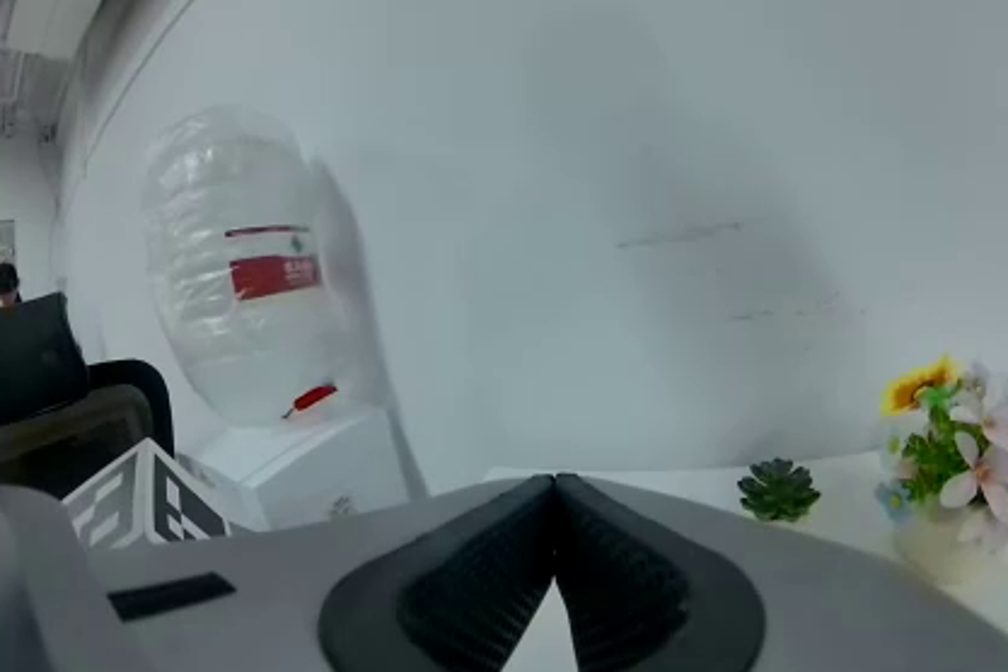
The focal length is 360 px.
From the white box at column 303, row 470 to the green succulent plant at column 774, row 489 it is 59 centimetres.
